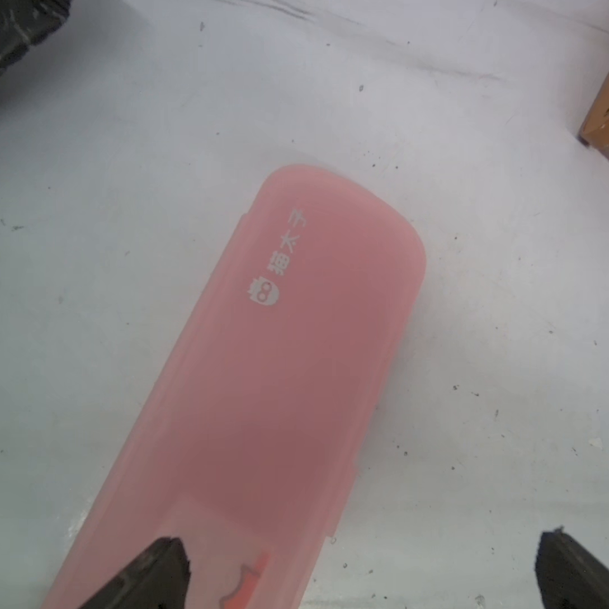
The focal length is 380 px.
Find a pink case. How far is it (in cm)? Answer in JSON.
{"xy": [233, 469], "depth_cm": 14.2}
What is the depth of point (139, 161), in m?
0.15
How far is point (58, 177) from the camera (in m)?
0.14
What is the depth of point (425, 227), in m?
0.17
